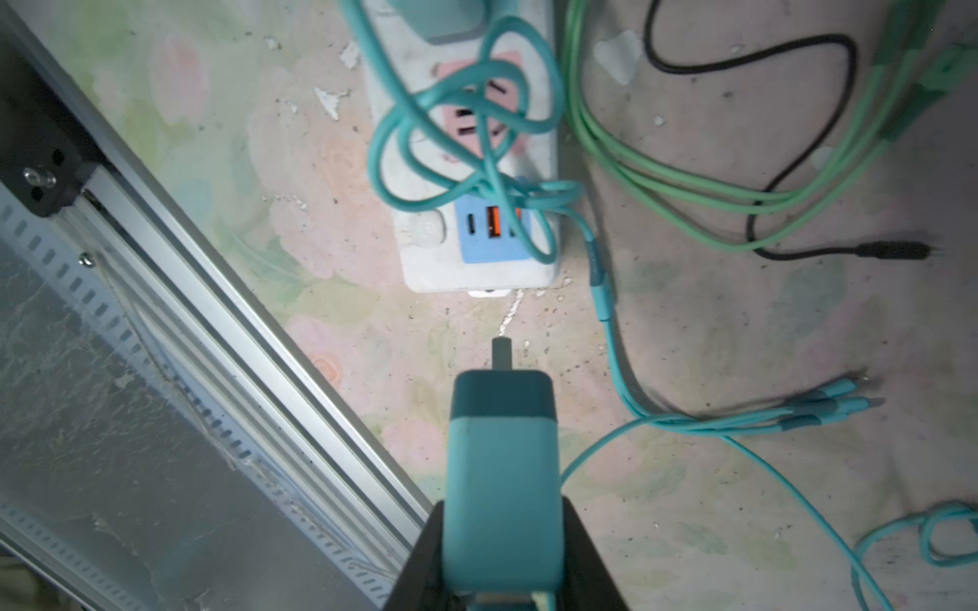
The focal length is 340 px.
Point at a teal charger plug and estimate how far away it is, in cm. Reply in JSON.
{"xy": [504, 510], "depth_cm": 7.4}
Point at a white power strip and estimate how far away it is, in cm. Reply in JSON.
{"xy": [460, 249], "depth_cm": 16.4}
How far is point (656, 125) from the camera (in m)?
0.159
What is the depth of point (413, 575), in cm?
6.8
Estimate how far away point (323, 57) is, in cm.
17.0
